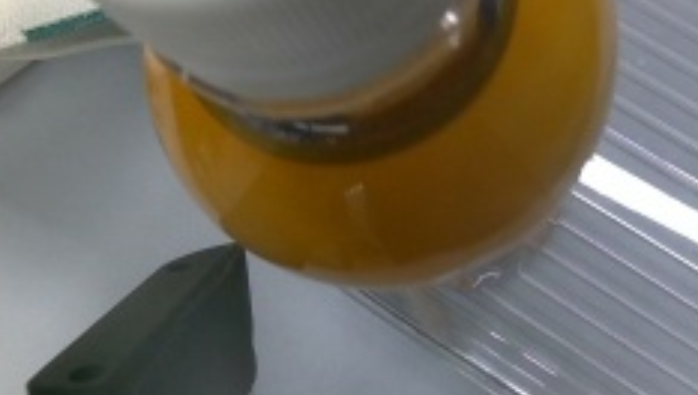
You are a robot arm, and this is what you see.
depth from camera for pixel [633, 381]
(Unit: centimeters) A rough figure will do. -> Estimated at 18 cm.
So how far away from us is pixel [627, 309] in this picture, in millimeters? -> About 188 mm from the camera.
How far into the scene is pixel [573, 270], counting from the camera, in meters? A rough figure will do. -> It's roughly 0.19 m from the lens.
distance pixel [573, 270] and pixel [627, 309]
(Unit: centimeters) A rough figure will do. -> I get 2 cm.
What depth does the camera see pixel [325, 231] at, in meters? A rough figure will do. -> Somewhere near 0.11 m.
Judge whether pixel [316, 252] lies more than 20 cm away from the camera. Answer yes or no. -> no
